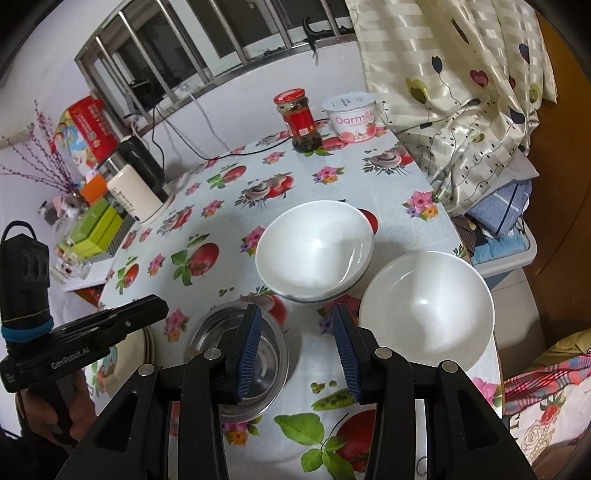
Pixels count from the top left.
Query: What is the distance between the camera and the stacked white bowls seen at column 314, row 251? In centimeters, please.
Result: 24.0 centimeters
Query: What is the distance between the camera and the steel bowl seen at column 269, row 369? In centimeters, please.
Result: 20.6 centimeters
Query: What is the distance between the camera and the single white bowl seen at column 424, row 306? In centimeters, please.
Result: 17.9 centimeters
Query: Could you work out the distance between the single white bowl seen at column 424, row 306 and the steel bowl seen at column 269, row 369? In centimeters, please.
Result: 16.2 centimeters
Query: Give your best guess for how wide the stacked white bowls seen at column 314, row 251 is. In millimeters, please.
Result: 109 millimeters
